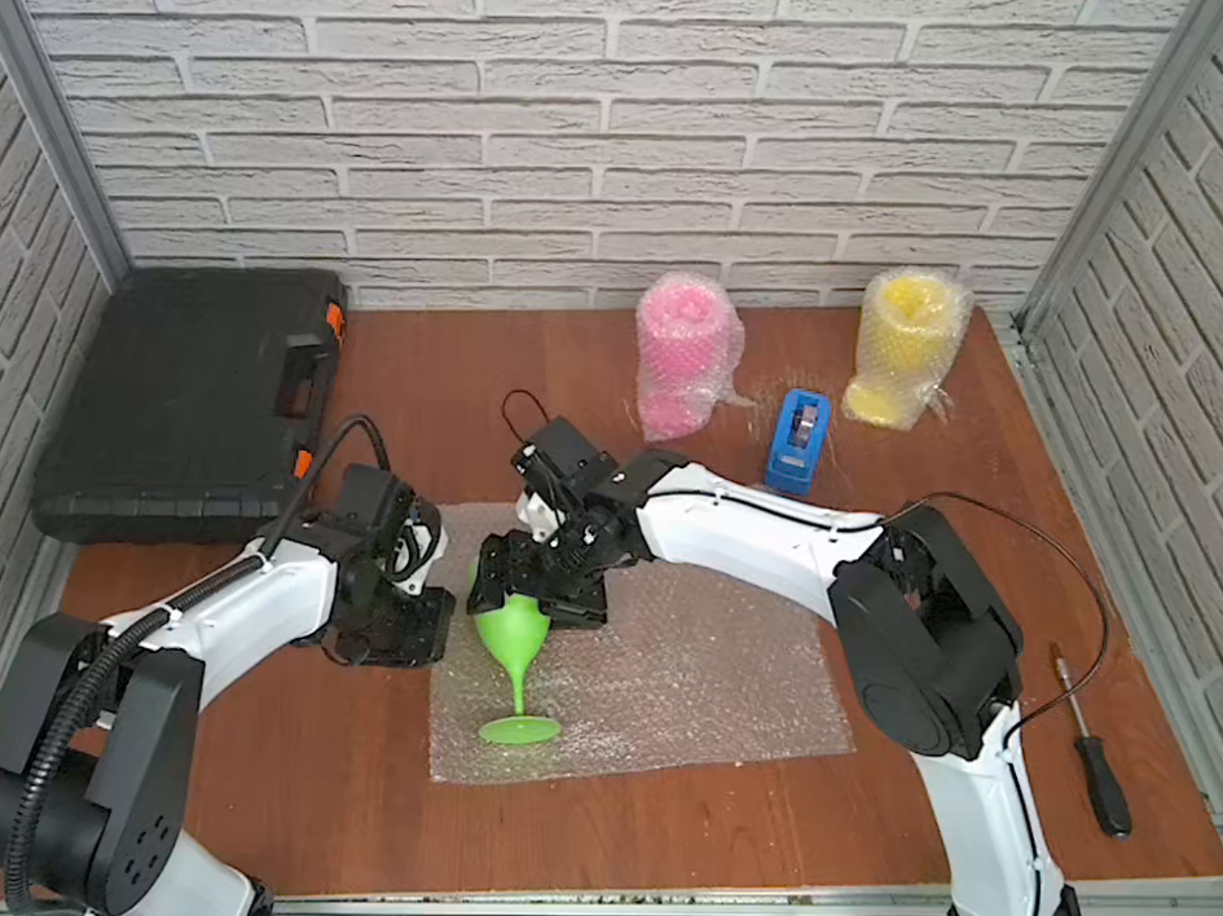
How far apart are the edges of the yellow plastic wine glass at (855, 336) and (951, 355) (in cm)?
9.7
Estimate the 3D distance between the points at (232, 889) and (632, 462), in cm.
41.4
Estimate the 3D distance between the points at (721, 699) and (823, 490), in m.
0.280
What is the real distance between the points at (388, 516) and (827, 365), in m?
0.649
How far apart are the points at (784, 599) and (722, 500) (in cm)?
7.9
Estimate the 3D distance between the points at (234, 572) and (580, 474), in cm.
29.1
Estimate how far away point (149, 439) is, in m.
1.003
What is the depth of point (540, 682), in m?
0.912
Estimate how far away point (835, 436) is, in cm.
110.9
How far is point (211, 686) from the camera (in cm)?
52.5
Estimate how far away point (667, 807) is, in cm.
84.9
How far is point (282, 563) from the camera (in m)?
0.627
